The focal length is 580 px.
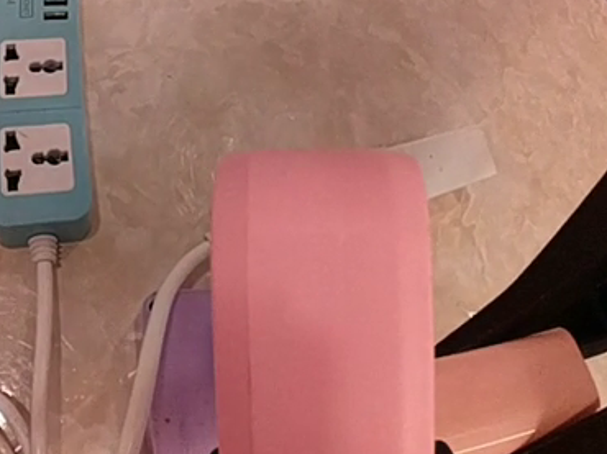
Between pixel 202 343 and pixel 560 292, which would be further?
pixel 202 343

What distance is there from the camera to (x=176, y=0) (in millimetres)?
335

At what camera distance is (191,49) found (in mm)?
326

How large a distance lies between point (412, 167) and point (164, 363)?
0.182m

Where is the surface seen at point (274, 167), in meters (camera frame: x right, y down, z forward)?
(-0.004, -0.008, 0.080)

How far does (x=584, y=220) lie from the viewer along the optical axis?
0.123 m

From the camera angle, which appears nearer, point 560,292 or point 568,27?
point 560,292

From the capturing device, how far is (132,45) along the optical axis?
0.313 meters

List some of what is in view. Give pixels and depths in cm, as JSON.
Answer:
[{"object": "teal power strip", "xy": [40, 99], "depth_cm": 25.1}, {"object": "pale pink plug", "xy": [527, 397], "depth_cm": 11.0}, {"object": "block", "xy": [319, 328], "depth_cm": 7.5}]

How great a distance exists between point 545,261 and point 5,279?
0.759 ft

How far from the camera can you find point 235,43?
340 millimetres

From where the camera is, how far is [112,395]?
0.250m

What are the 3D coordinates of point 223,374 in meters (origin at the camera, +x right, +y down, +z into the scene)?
(-0.011, 0.020, 0.076)

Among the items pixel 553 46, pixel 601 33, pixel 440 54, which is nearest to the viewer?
pixel 440 54

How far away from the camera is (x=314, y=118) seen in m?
0.342

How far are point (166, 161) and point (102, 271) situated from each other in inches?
2.70

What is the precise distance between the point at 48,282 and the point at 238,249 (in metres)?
0.198

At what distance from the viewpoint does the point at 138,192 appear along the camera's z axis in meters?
0.288
